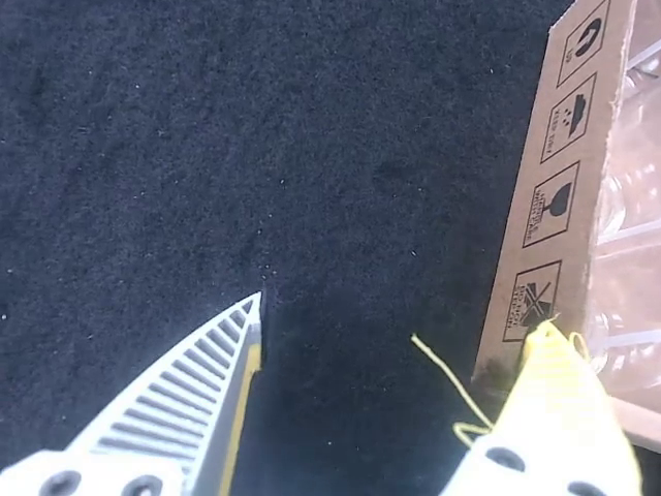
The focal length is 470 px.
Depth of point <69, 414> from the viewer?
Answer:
approx. 14 cm
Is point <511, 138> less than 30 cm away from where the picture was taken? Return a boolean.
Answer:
true
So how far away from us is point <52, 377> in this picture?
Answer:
approx. 14 cm
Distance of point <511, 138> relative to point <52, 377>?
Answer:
approx. 18 cm
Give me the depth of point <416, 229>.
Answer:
approx. 17 cm
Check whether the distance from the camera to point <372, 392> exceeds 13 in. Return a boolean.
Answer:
false
